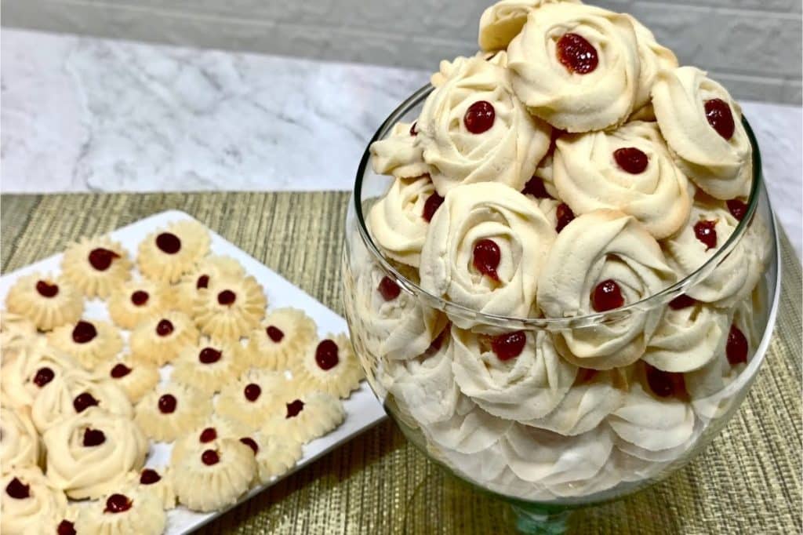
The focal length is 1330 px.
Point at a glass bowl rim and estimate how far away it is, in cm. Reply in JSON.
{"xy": [544, 322], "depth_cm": 48.0}
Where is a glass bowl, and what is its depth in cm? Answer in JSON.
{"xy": [554, 416], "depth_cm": 49.9}
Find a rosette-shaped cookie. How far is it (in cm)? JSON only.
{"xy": [604, 285], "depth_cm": 49.6}
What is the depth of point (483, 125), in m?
0.540
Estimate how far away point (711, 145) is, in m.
0.519
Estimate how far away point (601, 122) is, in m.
0.528
